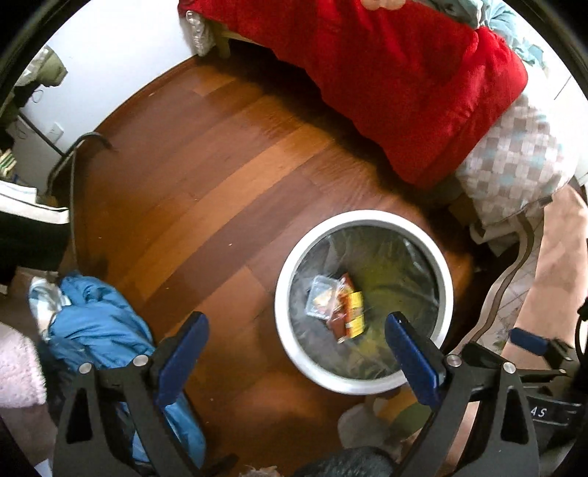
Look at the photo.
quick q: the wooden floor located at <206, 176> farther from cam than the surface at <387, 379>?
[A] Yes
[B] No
[A]
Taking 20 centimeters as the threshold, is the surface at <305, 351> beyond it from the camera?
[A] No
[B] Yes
[B]
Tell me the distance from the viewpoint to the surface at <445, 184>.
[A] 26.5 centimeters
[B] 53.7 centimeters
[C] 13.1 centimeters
[B]
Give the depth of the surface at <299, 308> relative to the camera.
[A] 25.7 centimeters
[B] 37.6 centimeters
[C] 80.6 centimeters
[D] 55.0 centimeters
[B]
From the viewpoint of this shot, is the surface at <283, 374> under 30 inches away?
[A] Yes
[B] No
[A]
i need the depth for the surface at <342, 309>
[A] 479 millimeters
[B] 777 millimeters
[A]
